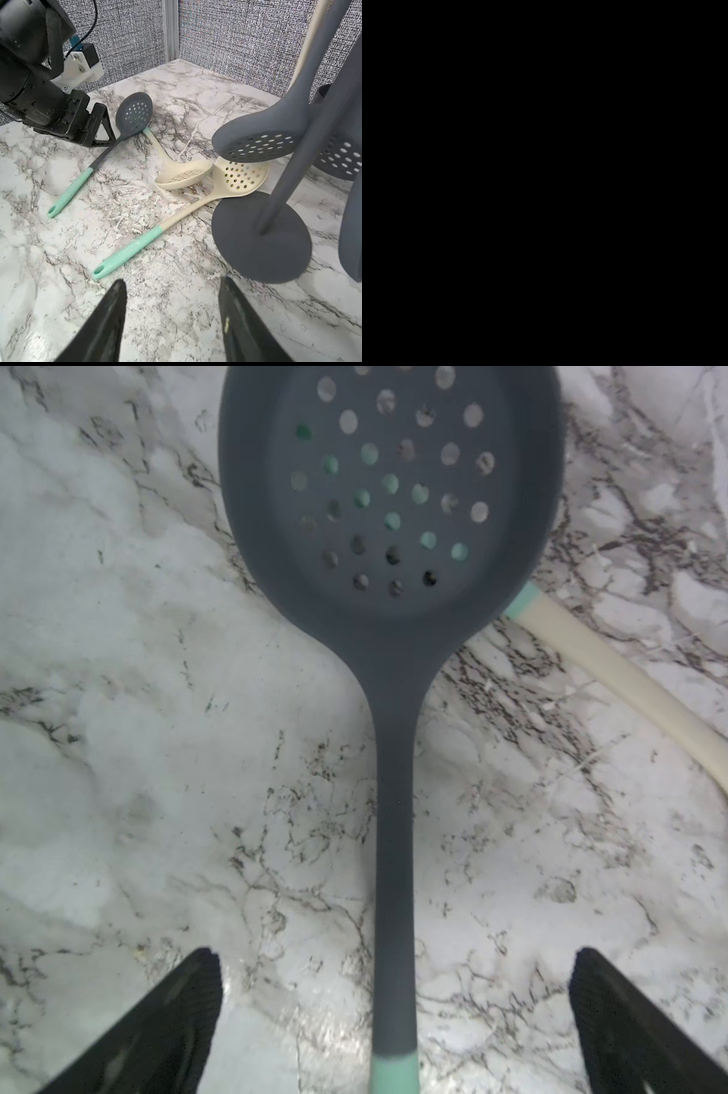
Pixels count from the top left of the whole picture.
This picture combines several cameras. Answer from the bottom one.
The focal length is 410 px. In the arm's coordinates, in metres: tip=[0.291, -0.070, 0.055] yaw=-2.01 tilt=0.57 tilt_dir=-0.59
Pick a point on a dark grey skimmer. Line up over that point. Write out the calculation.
Dark grey skimmer: pixel (395, 719)
Going straight down, the gripper lands at: (378, 917)
Offset right in the image ≈ 0.006 m
Offset up in the image ≈ 0.059 m
Image right, in the arm's axes = (cos(yaw), sin(yaw)) = (cos(-2.01), sin(-2.01)) = (-0.425, -0.905)
Image up, in the arm's axes = (-sin(yaw), cos(yaw)) = (0.905, -0.425)
Move = offset right × image right + offset up × image up = 0.006 × (-0.425, -0.905) + 0.059 × (0.905, -0.425) = (0.051, -0.031) m
New position = tip + move = (0.291, -0.070) + (0.051, -0.031) = (0.342, -0.101) m
Length of the move = √(0.051² + (-0.031)²) = 0.060 m
Lined up before the move (within 0.02 m)? 0.060 ≥ 0.02, so no
